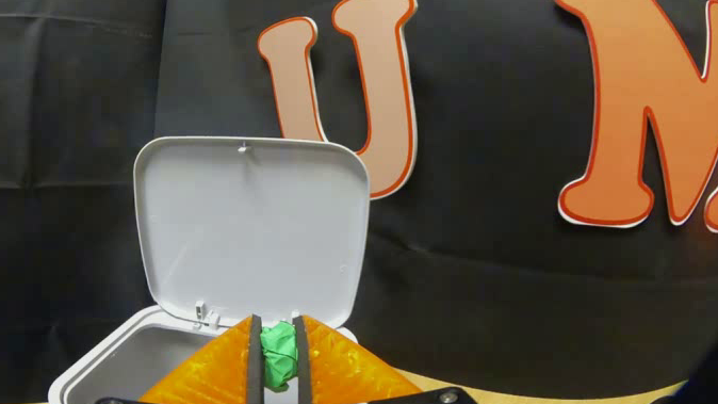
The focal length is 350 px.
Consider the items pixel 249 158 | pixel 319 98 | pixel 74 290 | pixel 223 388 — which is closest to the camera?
pixel 223 388

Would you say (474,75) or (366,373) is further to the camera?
(474,75)

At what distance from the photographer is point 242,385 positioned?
0.287ft

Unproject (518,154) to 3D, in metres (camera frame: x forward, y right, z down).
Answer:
(0.346, 0.180, -0.053)

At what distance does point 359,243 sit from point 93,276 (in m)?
0.683

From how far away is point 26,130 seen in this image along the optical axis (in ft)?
1.326

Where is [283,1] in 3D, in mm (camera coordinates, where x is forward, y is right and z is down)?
(440, -100, -358)

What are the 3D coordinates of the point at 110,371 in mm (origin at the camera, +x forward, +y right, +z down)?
(181, -176, 161)

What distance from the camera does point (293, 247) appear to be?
26.2 centimetres

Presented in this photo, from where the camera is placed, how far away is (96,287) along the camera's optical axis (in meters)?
0.588

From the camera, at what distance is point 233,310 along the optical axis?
277 mm

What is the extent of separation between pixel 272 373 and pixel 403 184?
1.124ft

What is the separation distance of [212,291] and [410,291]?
0.288 meters

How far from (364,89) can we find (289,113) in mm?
141

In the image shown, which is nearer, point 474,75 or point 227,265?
point 227,265

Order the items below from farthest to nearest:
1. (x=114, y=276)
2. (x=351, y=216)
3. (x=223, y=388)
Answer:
1. (x=114, y=276)
2. (x=351, y=216)
3. (x=223, y=388)

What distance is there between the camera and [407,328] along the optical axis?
19.29 inches

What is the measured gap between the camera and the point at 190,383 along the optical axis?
8.4 centimetres

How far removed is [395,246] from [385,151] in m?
0.146

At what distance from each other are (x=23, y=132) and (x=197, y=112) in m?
0.378

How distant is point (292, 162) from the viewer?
0.240m

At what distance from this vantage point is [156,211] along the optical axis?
0.240 meters
